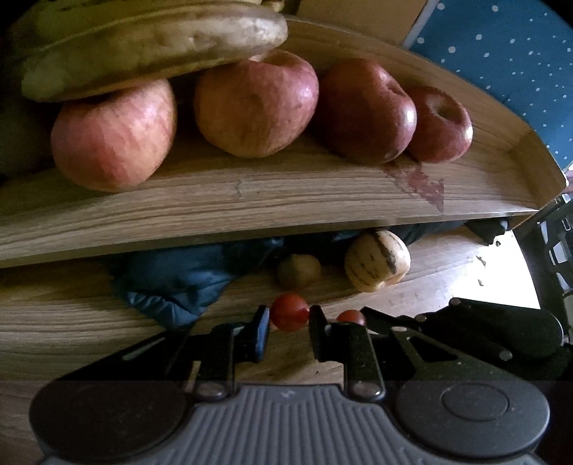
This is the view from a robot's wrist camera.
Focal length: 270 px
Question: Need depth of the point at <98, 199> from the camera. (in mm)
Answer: Approximately 112mm

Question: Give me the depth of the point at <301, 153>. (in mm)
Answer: Approximately 158mm

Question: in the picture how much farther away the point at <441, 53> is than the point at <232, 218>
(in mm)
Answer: Approximately 27mm

